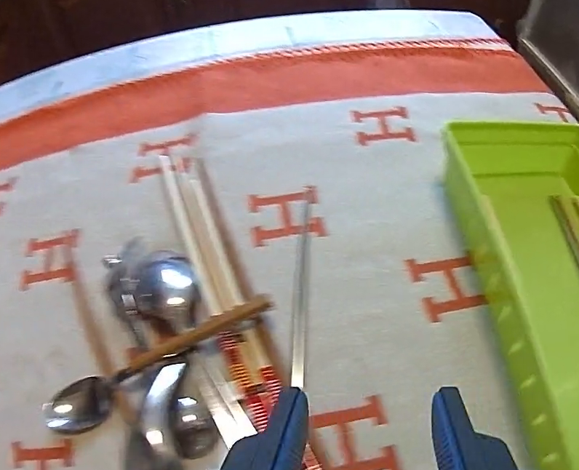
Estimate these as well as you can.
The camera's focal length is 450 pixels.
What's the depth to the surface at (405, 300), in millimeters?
238 mm
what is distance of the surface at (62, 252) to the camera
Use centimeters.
27.8 cm
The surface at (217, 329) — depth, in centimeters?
22.1 cm
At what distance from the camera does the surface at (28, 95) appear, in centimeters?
42.4 cm
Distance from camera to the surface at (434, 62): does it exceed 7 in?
yes
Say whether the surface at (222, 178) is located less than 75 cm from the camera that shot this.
yes
